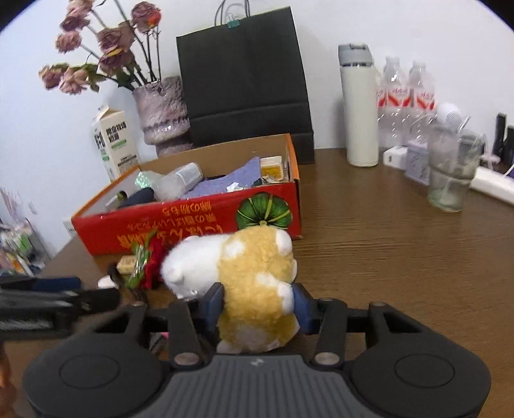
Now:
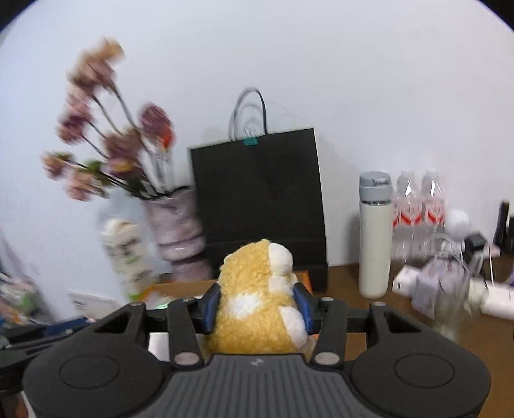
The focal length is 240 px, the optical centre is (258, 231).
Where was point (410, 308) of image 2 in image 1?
[402, 178]
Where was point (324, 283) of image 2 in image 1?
[310, 154]
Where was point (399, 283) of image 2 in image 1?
[390, 157]
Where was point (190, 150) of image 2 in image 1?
[177, 38]
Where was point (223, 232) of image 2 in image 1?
[206, 106]
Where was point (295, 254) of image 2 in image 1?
[277, 121]
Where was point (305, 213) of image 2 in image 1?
[285, 79]
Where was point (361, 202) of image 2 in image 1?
[341, 67]
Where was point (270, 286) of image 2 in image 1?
moved
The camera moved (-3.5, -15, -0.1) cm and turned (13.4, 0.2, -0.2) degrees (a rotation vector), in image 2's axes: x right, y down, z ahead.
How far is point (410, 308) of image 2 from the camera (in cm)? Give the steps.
Match in image 1: (402, 178)
Lens distortion: too large to triangulate
Depth: about 36.2 cm
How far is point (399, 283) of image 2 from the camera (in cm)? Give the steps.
Match in image 1: (390, 157)
Lens distortion: too large to triangulate
Depth: about 40.8 cm
